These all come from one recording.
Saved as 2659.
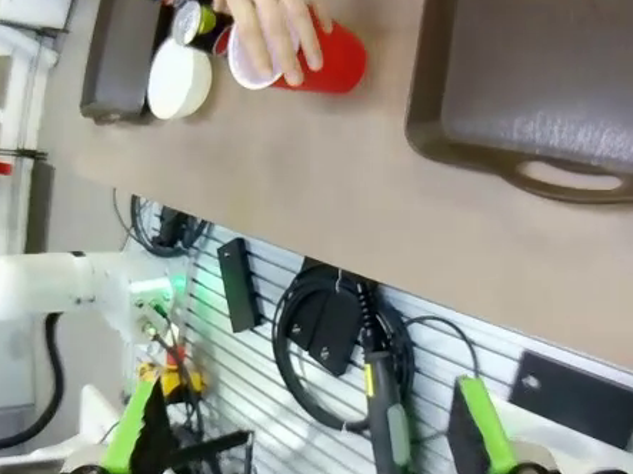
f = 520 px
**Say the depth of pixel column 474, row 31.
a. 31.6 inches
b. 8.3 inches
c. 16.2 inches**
c. 16.2 inches

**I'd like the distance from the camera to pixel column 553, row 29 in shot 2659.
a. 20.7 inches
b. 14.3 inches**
b. 14.3 inches

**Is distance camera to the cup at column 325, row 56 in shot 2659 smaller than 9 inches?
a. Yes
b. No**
b. No

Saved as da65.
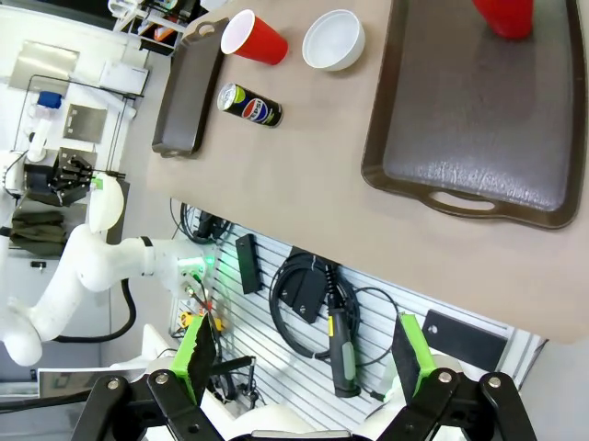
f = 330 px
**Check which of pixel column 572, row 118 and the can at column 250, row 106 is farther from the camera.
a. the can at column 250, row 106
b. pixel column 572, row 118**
a. the can at column 250, row 106

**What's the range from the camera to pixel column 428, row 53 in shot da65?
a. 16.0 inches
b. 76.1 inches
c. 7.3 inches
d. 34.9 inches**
a. 16.0 inches

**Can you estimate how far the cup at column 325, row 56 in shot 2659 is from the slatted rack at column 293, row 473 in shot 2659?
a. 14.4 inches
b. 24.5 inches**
b. 24.5 inches

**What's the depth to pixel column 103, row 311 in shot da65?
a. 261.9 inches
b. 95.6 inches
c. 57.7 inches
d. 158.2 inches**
d. 158.2 inches

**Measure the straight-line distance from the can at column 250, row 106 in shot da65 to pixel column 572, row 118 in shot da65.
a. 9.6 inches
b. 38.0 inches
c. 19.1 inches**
c. 19.1 inches

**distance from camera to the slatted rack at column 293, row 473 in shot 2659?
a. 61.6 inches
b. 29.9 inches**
b. 29.9 inches

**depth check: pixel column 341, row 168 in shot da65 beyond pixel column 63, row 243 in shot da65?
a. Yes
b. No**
b. No

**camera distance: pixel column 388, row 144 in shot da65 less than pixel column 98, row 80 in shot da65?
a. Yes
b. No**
a. Yes

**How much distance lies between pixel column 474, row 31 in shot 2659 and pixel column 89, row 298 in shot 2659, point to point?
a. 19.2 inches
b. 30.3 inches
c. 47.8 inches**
b. 30.3 inches

